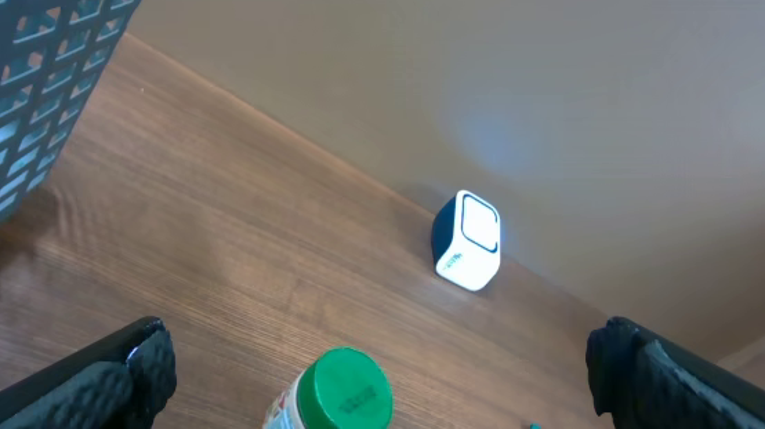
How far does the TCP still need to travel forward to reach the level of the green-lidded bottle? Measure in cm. 7.5 cm.
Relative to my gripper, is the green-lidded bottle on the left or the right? Left.
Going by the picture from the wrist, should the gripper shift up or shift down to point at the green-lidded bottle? Down.
